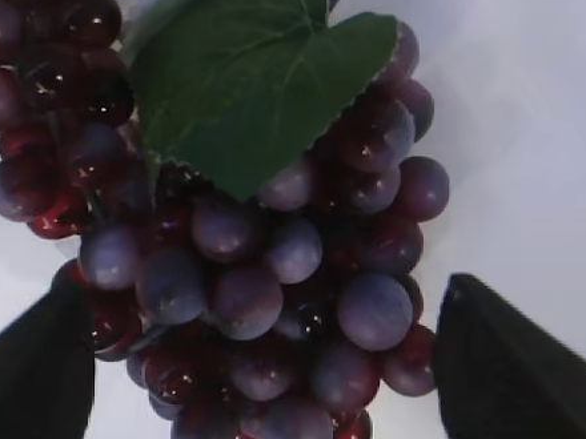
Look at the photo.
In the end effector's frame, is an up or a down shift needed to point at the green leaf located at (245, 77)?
up
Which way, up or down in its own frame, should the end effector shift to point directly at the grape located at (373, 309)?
down
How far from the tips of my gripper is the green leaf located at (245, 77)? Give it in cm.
roughly 4.8 centimeters
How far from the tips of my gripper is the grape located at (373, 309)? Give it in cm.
roughly 4.9 centimeters
